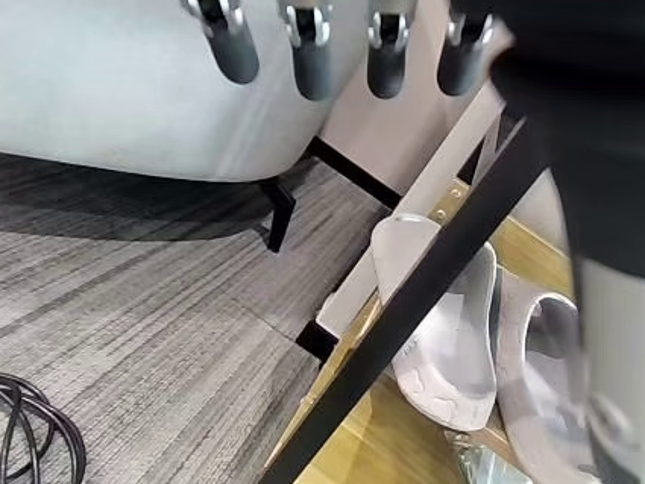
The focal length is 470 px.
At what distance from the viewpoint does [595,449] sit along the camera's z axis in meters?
0.094

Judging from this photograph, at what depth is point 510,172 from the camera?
0.856 feet

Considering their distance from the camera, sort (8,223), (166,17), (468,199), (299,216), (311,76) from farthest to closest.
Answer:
(299,216), (8,223), (166,17), (468,199), (311,76)

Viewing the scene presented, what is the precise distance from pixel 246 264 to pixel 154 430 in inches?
13.75

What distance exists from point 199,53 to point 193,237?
0.363m

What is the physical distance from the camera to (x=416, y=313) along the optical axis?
0.308 meters

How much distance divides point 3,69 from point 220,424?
0.435 metres

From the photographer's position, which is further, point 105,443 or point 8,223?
point 8,223

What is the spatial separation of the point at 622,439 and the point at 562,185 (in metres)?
0.053

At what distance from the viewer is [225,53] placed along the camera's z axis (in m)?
0.147

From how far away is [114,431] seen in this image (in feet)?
1.668

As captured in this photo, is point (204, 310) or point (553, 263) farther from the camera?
point (204, 310)

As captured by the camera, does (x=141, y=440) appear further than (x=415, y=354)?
Yes

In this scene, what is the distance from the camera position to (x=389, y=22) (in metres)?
0.147

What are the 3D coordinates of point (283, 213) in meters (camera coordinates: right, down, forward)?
(-0.073, -0.055, 0.890)

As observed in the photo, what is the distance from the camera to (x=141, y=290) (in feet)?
2.228

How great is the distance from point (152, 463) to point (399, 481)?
10.15 inches

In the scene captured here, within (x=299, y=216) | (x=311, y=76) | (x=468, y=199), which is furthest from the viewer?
(x=299, y=216)

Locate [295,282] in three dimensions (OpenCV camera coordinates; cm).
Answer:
(-4.8, 7.4, 85.3)

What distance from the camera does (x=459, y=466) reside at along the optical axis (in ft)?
1.777

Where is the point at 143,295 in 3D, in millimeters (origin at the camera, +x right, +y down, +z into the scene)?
(-247, 74, 676)

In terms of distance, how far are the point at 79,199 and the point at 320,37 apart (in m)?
0.718

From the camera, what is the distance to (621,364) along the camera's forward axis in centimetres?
7.4
